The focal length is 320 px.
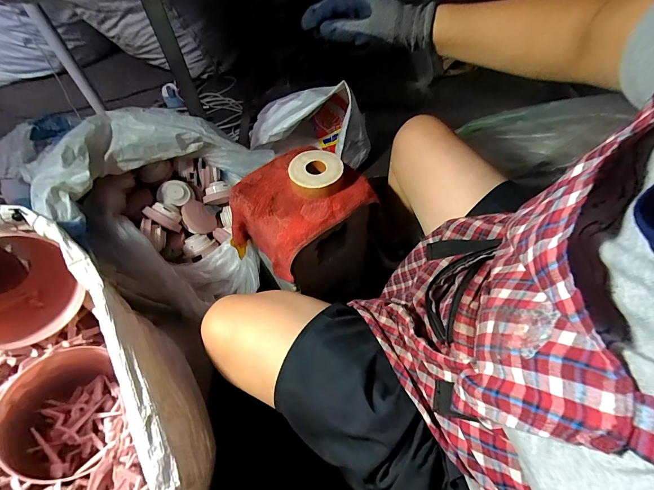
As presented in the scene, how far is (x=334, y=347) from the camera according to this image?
0.399 metres

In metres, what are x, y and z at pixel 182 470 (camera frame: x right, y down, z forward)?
(-0.141, 0.220, 0.316)

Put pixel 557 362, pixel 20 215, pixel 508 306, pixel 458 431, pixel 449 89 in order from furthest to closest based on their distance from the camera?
pixel 449 89, pixel 20 215, pixel 458 431, pixel 508 306, pixel 557 362

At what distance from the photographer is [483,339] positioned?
0.802ft

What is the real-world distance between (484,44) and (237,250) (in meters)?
0.550

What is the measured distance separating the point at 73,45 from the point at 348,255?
6.721ft

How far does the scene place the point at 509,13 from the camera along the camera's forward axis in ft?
1.250

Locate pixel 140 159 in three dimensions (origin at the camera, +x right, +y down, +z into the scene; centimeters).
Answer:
(-38.8, -17.9, 67.3)

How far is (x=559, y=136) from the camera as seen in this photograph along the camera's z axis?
0.645m

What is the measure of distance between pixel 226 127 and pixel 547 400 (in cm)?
143.9

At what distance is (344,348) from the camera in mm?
400

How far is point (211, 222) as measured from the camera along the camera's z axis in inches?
30.94

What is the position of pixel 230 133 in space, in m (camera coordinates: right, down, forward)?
(-0.407, -0.474, 1.370)

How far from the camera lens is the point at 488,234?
451mm

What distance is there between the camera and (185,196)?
0.778 meters

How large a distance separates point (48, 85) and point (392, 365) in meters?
2.329

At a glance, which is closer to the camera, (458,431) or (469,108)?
(458,431)

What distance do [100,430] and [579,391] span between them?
0.550 meters

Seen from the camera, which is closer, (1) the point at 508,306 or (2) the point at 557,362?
(2) the point at 557,362

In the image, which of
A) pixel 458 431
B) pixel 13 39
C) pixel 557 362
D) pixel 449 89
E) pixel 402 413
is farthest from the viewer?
pixel 13 39

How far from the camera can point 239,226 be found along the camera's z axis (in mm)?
640

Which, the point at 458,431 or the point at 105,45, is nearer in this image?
the point at 458,431

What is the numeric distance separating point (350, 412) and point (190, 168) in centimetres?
67.5
